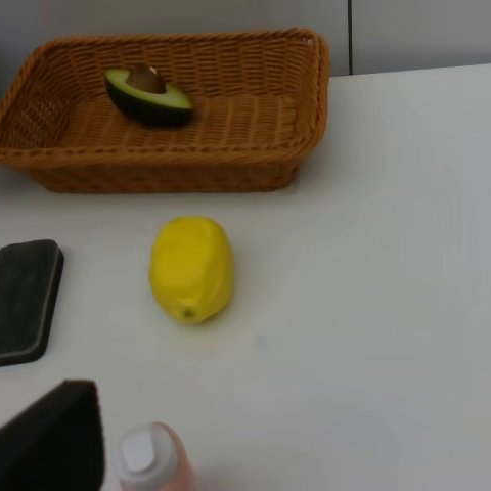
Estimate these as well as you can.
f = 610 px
fingertips to the lemon at 191,268, forward component along the gripper's pointing direction only?
Answer:
28.7 cm
Straight-line distance, gripper fingertips to the eraser at 18,303?
Answer:
39.6 cm
Please report the left/right offset of the lemon at 191,268 from the gripper.
Answer:
7.6 cm to the left
How far does the hand have to reach forward to get level with the orange basket at 177,176?
Answer:
40.4 cm
